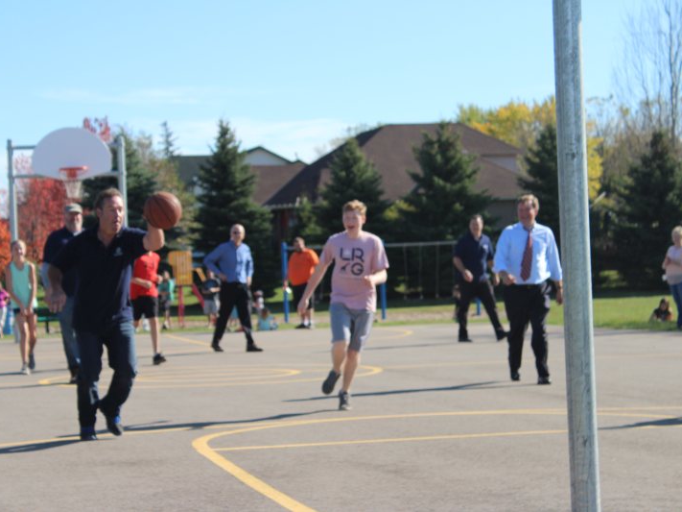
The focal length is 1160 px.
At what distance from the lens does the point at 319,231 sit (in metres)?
53.5

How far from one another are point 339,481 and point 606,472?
1.72 m

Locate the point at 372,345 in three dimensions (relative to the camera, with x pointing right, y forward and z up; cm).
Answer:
(59, 2173, -168)

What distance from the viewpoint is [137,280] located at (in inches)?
692

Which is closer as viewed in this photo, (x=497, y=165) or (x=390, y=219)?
(x=390, y=219)

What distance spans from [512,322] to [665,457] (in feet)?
18.8

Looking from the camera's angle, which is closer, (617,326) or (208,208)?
(617,326)

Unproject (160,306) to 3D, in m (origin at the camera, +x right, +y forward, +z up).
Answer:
(-7.19, 46.17, -2.03)

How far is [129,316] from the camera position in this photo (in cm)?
972

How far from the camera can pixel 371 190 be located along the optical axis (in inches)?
2130

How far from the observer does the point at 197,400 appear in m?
12.6

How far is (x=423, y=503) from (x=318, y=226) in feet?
157

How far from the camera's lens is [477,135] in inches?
3048

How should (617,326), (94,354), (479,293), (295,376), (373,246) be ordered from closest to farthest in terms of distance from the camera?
(94,354) < (373,246) < (295,376) < (479,293) < (617,326)

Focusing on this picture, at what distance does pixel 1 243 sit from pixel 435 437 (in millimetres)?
55321

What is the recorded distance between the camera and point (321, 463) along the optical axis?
8.02 metres

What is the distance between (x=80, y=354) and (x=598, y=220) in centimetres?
5075

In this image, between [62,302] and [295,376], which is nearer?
[62,302]

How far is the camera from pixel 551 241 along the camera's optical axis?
1361 cm

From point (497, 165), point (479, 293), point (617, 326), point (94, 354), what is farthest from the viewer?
point (497, 165)

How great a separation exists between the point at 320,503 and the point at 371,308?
5.16 m

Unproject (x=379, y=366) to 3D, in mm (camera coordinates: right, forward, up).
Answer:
(552, 16640, -1586)

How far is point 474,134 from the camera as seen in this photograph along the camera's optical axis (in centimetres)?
7749
